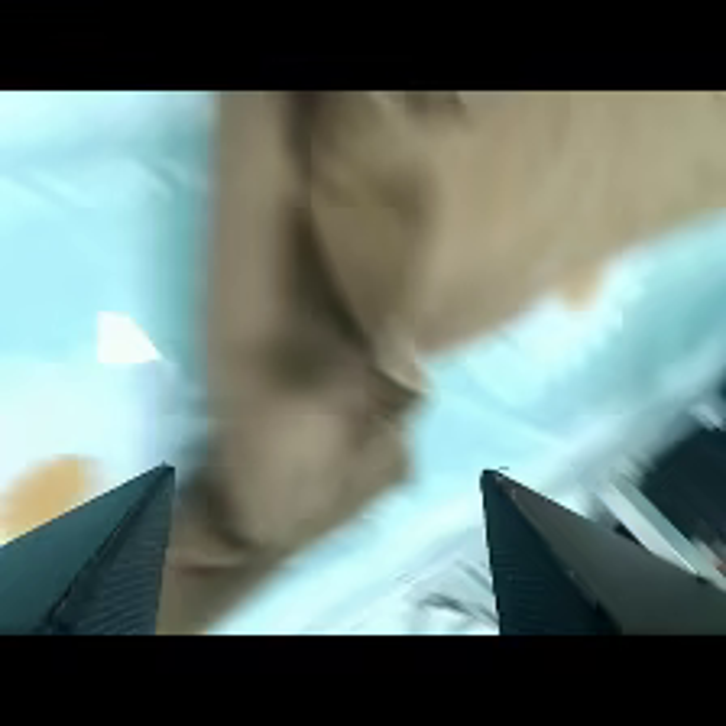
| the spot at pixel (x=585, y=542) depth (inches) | 3.7 |
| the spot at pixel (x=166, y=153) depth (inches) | 9.3 |
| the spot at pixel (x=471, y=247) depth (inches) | 14.3 |
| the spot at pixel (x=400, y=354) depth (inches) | 14.5 |
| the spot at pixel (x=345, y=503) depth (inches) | 16.0 |
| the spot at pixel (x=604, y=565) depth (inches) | 3.4 |
